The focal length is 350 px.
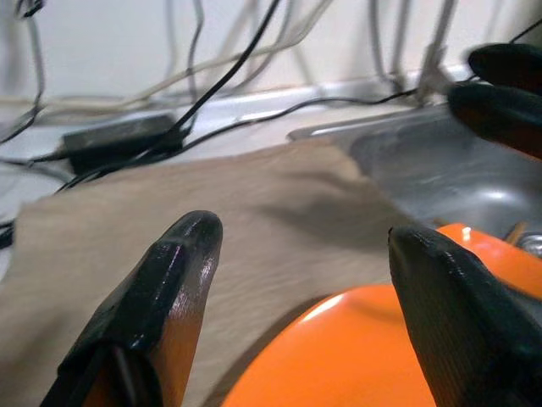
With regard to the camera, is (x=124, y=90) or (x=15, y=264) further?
(x=124, y=90)

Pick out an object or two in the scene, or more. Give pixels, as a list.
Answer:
- plate (373,357)

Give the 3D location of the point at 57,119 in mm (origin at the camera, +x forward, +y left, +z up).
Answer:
(412, 260, 102)

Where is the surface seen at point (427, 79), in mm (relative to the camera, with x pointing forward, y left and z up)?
(525, -236, 193)

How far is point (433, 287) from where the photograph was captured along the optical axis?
0.245ft

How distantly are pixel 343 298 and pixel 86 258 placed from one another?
0.681 ft

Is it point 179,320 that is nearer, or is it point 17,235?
point 179,320

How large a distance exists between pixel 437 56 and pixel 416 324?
1.839 ft

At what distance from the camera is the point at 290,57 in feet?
1.644

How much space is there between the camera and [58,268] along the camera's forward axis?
0.274 metres

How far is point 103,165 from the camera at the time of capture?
0.396 metres

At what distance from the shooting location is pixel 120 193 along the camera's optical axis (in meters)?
0.348

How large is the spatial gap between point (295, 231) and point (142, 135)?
23.1 centimetres

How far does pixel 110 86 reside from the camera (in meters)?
0.423

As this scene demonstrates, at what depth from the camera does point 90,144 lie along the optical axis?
390mm

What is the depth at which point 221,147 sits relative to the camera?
447mm

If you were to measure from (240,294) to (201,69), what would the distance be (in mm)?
313

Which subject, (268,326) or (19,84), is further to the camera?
(19,84)
